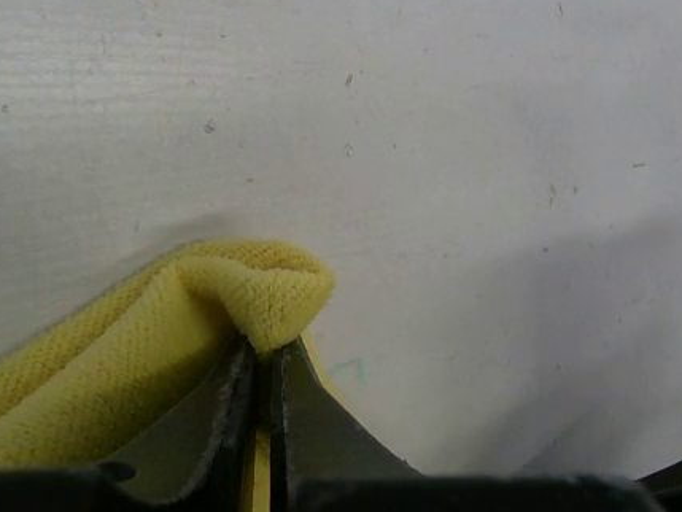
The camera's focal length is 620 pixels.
[request] does the surface at (611, 234) sit further than 0.1 m away from the lens
(Y/N)
[reply] Y.
[request] How far is the surface at (58, 323) from where the picture was taken? Report lengths in meters.
[reply] Approximately 0.126 m.
[request] How far away does the surface at (7, 167) sit from the point where this was shot? Report lengths in meters.
[reply] Approximately 0.117 m.
[request] Tell me the distance between the surface at (213, 50) and the surface at (7, 167). Report lengths in meters.
[reply] Approximately 0.053 m.
[request] How far off is the surface at (647, 99) from whoever took this picture? Report lengths in meters.
[reply] Approximately 0.265 m.
[request] How far into the scene is the surface at (213, 50), counting from the camera? Report lengths in meters.
[reply] Approximately 0.141 m.
[request] Find the real distance, not the image one, between the surface at (58, 323) and the surface at (647, 99). Report lengths in meters.
[reply] Approximately 0.247 m.
